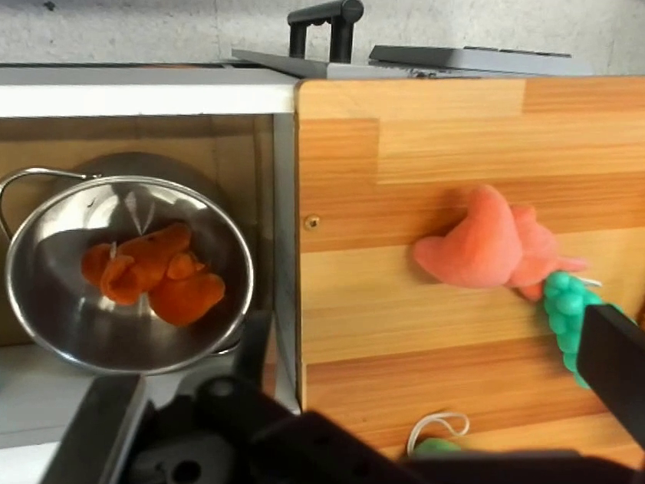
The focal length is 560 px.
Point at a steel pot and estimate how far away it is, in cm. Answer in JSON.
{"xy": [108, 346], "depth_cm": 31.5}
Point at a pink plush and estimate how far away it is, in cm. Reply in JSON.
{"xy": [496, 250], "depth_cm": 24.1}
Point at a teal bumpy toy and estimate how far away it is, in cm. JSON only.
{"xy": [568, 296], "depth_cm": 27.6}
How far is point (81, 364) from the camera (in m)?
0.302
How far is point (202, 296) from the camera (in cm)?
31.7
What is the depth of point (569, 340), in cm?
28.2
